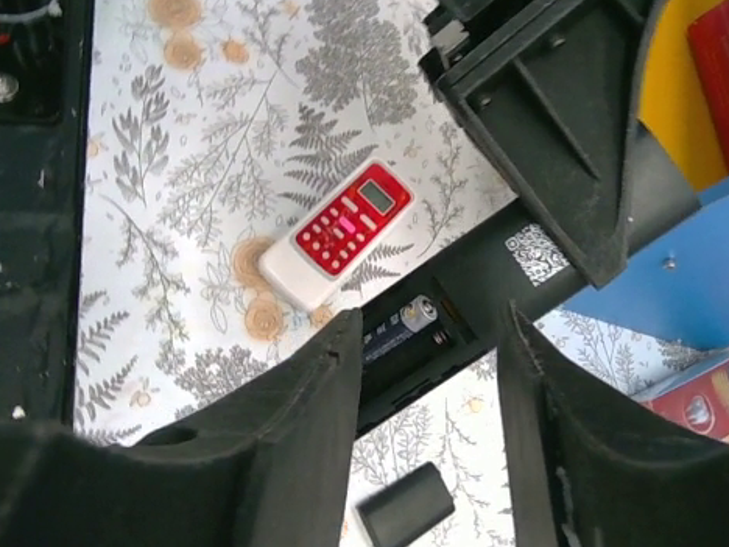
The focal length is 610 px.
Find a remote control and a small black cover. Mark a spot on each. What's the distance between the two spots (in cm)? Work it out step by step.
Remote control: at (307, 265), depth ~ 43.3 cm
Small black cover: at (415, 504), depth ~ 42.0 cm
Gap in the image plane ~ 18.1 cm
Depth gap = 43.3 - 42.0 = 1.3 cm
Straight-line distance = sqrt(gap in the image plane**2 + depth gap**2) = sqrt(18.1**2 + 1.3**2) = 18.1 cm
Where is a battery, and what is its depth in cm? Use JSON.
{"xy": [419, 314], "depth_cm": 21.1}
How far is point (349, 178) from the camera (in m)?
0.467
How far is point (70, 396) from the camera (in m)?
0.370
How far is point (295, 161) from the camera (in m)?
0.471
